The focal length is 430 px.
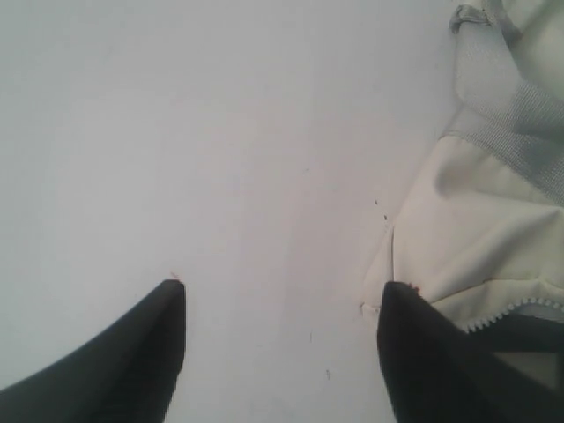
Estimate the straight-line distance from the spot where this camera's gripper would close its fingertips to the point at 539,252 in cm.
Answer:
13.3

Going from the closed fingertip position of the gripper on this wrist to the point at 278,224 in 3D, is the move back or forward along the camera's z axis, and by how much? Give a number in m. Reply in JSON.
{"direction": "forward", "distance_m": 0.134}

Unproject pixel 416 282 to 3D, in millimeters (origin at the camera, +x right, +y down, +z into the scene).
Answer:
(71, 47, 228)

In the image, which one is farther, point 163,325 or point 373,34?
point 373,34

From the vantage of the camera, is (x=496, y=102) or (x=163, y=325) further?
(x=496, y=102)

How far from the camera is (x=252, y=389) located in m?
0.249

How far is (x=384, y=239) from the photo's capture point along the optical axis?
0.254m

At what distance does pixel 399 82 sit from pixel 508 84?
6.1 cm

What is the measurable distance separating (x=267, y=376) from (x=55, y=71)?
216mm

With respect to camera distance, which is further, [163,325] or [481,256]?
[481,256]

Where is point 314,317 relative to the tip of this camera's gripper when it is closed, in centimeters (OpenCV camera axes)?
(1.8, 4.1, 13.3)

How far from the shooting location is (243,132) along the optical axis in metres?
0.257

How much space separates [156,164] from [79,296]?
0.280ft

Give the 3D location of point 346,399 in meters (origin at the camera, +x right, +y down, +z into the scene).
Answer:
(0.039, 0.121, 0.254)

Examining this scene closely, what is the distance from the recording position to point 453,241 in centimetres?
21.0

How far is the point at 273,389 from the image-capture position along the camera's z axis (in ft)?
0.819

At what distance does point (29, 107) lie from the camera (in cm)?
25.5

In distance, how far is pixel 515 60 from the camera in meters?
0.247

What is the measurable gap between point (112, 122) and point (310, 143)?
117mm

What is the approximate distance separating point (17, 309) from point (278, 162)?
170 mm

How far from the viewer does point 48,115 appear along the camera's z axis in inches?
10.06

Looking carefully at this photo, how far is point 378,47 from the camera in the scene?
0.261 meters

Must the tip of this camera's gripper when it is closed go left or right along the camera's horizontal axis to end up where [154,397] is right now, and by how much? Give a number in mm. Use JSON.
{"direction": "left", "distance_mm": 28}

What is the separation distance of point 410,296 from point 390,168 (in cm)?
16.0

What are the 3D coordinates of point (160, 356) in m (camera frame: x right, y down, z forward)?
(-0.026, 0.036, 0.095)
